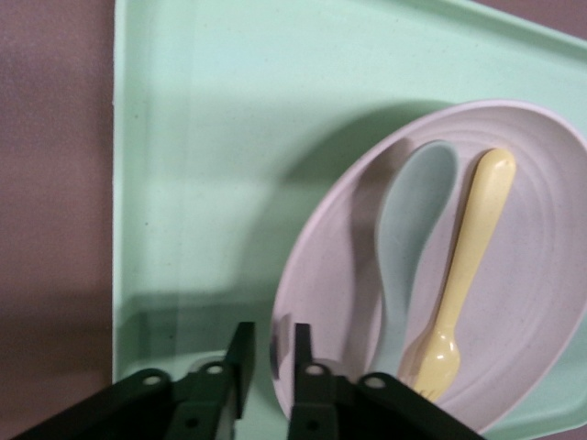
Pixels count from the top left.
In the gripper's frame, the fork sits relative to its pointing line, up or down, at 3.5 in up.
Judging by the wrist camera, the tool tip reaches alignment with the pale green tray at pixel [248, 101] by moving up.
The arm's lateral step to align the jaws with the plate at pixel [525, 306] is 6.2 in to the right.
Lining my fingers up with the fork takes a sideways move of 4.4 in to the right.
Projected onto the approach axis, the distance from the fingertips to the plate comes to 2.4 in.
